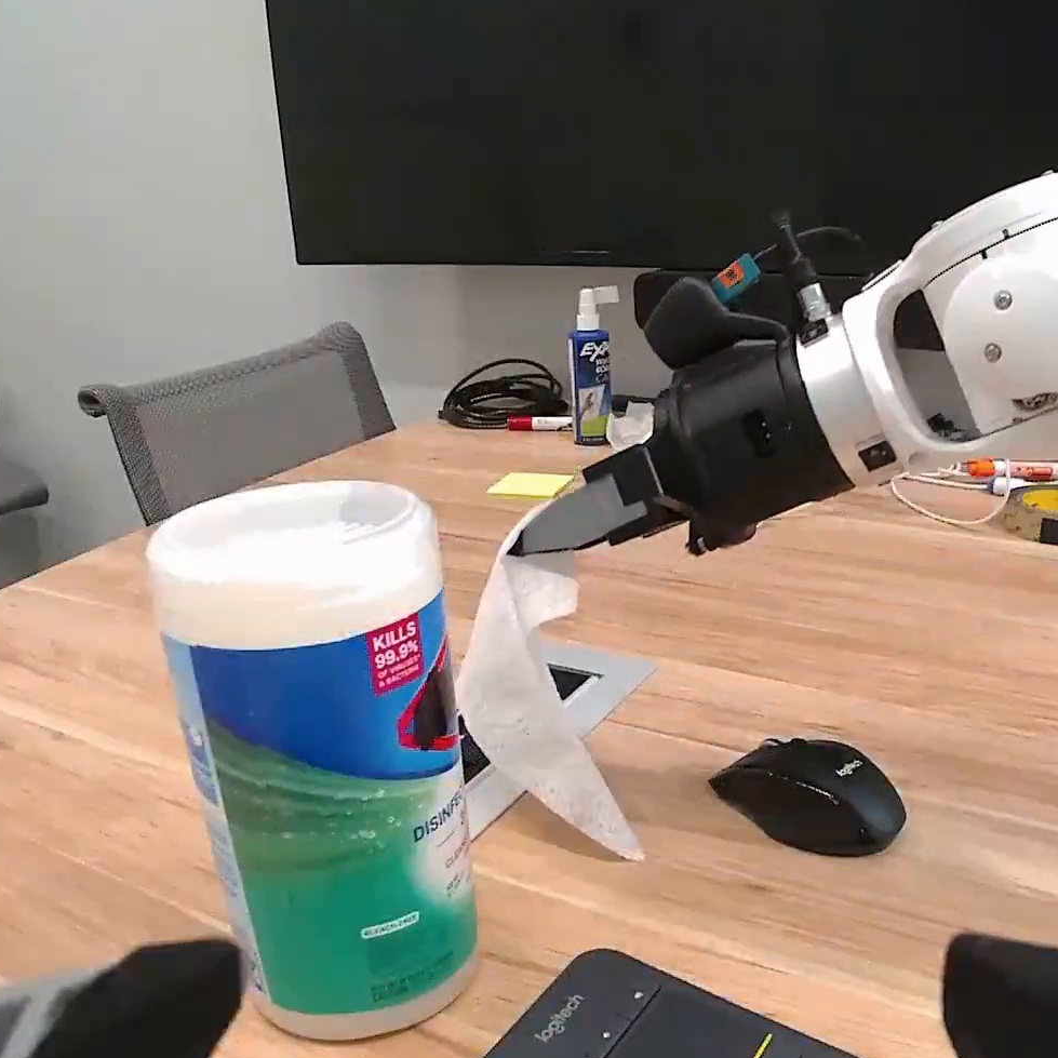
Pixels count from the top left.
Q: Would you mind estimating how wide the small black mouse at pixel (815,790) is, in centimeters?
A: 8.5 cm.
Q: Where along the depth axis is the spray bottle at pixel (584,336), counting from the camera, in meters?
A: 1.266 m.
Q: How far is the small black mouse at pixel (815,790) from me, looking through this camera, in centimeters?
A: 53.5 cm.
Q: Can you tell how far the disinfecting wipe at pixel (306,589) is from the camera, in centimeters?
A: 34.6 cm.
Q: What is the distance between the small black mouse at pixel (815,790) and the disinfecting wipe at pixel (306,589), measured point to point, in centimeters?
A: 29.4 cm.
